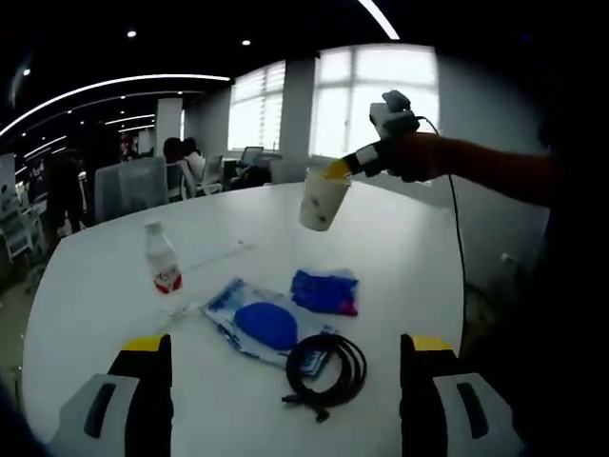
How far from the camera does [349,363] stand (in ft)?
0.801

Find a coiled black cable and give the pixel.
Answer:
(327,367)

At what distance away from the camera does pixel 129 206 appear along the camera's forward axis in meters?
0.787

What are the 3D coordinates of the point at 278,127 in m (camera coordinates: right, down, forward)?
(-0.307, -2.121, 3.287)

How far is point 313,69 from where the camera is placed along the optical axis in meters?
2.302

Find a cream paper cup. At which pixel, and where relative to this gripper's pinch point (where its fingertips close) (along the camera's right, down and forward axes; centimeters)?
(323, 201), offset (4.2, -10.9, 15.8)

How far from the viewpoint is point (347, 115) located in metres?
2.321

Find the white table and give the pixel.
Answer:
(104, 287)

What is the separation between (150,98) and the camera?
3.423 m

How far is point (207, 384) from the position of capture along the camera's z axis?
0.203m

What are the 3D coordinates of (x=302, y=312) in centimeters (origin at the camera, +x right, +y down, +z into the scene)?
(1.2, 12.0, 33.1)

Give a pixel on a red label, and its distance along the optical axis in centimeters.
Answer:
(167, 278), 25.6 centimeters

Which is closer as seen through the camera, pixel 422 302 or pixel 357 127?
pixel 422 302

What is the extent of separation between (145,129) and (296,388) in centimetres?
712.1

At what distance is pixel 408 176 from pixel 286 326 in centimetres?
30.4

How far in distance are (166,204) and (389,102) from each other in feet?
3.526

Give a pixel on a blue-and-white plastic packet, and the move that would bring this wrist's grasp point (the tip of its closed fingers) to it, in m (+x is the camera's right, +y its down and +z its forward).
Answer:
[255, 321], offset (-0.061, 0.077, 0.180)

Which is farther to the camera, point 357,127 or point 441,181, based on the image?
point 357,127

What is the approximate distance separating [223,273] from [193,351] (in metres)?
0.204

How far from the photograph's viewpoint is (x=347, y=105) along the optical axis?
2245mm

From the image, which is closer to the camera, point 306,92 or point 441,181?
point 441,181

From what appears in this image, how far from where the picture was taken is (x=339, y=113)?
2.403m
